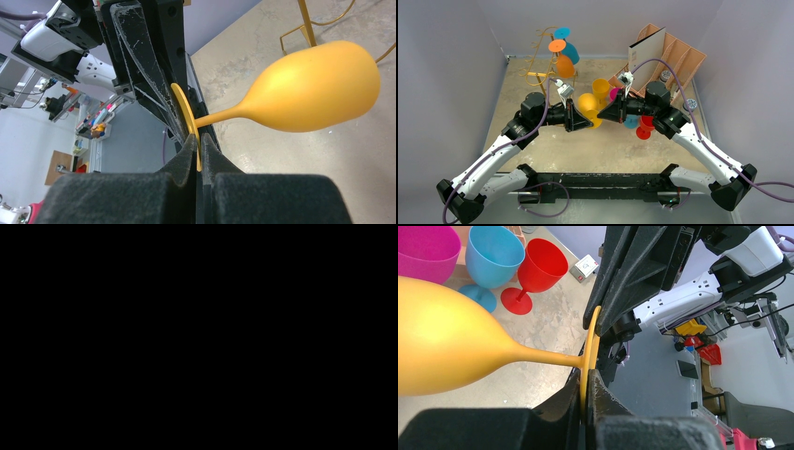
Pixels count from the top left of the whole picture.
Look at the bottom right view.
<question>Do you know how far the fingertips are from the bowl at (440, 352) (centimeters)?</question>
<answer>9.0 centimeters in a straight line.</answer>
